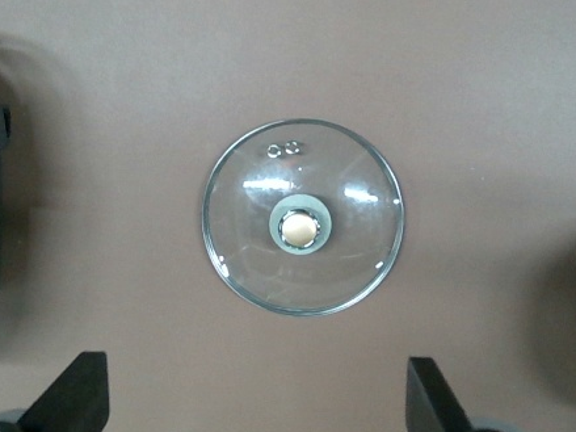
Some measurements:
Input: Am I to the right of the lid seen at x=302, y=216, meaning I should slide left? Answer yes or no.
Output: No
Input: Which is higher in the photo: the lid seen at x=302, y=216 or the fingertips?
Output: The lid seen at x=302, y=216
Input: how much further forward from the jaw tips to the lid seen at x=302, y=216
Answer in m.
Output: 0.390 meters
